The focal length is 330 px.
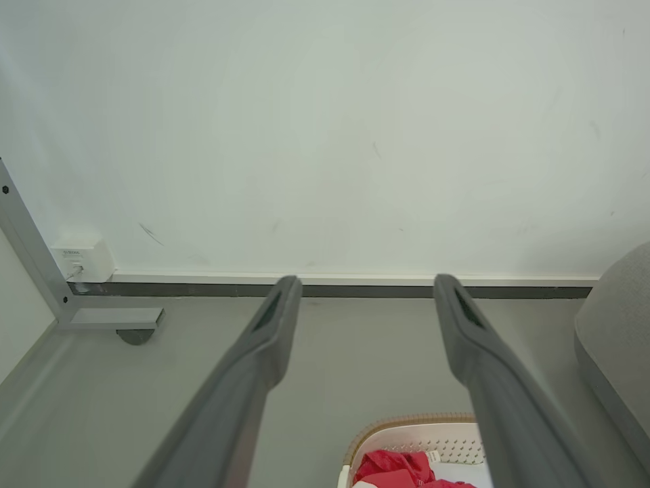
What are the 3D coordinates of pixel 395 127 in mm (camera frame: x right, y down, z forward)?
(133, -217, 614)

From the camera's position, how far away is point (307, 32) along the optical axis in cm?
54.3

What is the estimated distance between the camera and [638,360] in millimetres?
436

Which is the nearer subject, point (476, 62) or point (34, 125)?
point (476, 62)

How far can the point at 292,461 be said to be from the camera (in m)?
0.513

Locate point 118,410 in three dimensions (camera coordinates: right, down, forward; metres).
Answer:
(-0.362, 0.292, 0.594)

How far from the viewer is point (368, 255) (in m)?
0.766

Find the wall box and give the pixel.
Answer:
(83,259)

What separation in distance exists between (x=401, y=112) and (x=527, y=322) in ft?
1.907

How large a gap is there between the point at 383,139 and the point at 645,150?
54.8cm

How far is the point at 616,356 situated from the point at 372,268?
49.5cm

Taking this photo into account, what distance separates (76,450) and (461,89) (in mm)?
883

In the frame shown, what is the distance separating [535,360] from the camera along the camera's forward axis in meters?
0.656

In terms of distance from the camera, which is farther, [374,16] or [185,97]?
[185,97]

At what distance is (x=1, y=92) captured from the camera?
0.608 m

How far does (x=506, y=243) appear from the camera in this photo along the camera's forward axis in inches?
29.03

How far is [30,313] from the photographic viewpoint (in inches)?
23.82
